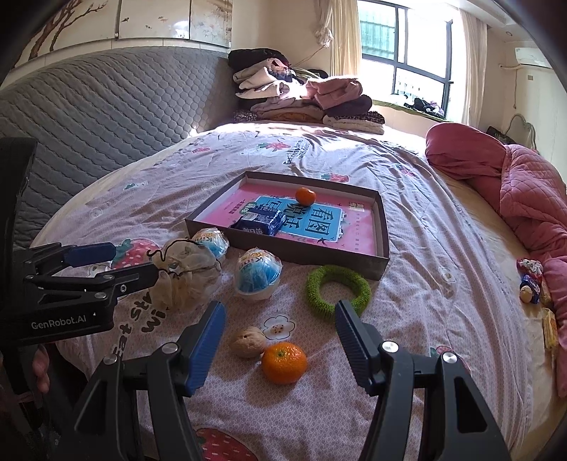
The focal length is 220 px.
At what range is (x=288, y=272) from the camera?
0.268 meters

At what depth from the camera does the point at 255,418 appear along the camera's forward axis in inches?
5.62

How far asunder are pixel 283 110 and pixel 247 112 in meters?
0.240

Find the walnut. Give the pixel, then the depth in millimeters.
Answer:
(248, 342), 183 millimeters

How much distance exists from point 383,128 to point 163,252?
1381 mm

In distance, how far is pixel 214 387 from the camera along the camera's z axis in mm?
163

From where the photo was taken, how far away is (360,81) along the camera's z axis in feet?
3.174

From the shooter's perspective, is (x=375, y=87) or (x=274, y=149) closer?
(x=274, y=149)

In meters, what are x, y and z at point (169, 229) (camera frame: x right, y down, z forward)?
(-0.200, -0.034, 0.353)

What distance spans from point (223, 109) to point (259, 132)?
56.1 centimetres

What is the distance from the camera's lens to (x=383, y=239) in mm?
302

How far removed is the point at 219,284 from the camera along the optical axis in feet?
0.839

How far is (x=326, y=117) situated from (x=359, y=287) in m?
1.258

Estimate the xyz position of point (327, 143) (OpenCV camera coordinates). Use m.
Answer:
(0.175, -0.394, 0.742)

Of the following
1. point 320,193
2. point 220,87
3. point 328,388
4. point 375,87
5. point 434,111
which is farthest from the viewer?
point 375,87

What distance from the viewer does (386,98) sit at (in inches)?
86.61

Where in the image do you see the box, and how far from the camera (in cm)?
(385, 227), 31.3 cm

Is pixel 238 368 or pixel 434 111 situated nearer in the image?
pixel 238 368

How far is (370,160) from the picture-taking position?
0.608 m
